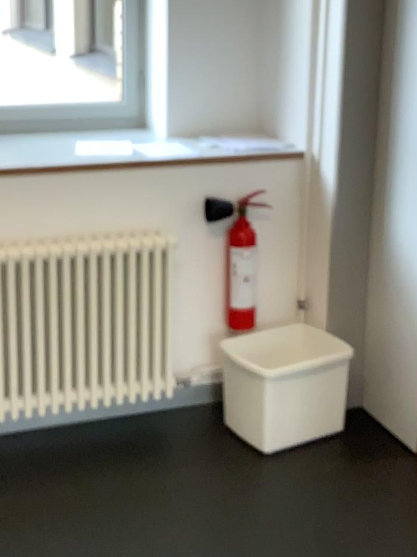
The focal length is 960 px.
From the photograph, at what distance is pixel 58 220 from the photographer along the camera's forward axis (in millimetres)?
3348

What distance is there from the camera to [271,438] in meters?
3.34

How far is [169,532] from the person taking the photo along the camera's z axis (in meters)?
2.91

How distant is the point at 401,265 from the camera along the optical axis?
3268 millimetres

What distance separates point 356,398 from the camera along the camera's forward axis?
146 inches

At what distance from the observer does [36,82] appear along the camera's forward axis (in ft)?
13.1

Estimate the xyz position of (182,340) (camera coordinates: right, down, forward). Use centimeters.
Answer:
(-9, 22, 347)

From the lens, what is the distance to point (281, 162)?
355cm

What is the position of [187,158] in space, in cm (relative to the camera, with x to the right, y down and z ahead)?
(-7, -43, 345)

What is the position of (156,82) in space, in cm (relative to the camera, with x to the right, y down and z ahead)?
(-21, -78, 381)

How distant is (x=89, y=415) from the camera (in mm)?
3422

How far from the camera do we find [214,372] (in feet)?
11.8

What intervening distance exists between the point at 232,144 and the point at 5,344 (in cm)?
113
